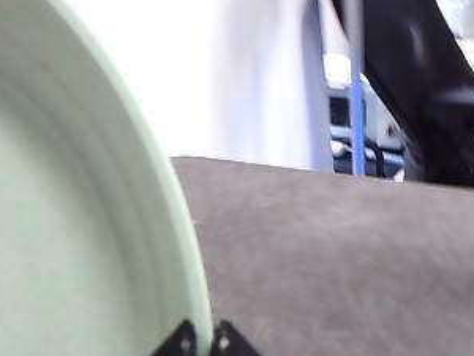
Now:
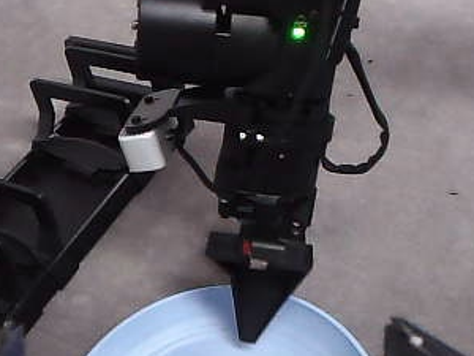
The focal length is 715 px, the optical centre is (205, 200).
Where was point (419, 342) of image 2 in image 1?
on the gripper
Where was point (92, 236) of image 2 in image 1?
out of view
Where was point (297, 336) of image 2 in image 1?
out of view
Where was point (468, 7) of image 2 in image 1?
out of view
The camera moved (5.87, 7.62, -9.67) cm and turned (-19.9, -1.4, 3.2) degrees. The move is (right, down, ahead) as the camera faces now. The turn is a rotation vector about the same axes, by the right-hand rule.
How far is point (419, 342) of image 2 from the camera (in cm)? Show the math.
Same point in image 1: it moves with the camera, so can't triangulate
Depth by eye ≈ 11.7 cm
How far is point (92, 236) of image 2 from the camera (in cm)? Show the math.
Same point in image 1: out of view, so can't triangulate
Depth by eye ≈ 56.7 cm
